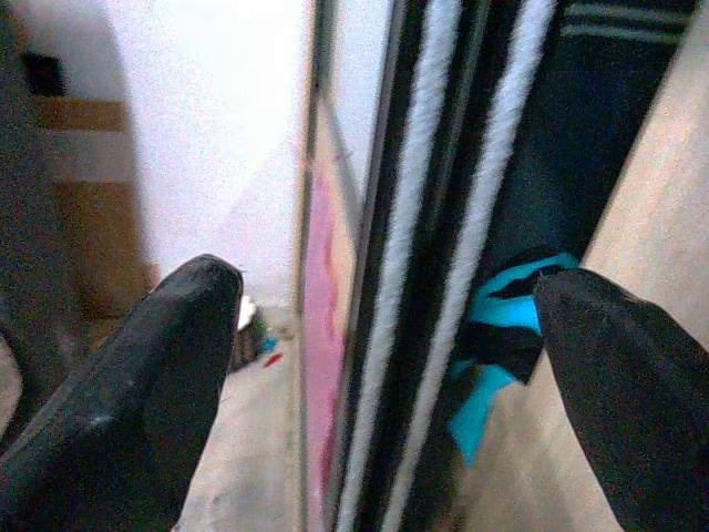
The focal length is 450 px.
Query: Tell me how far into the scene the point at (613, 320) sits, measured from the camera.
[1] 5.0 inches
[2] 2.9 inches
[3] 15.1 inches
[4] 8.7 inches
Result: [2]
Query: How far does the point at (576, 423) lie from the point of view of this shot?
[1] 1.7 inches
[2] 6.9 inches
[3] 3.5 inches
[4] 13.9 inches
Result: [3]
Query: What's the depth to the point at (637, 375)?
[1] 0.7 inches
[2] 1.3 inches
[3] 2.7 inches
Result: [3]
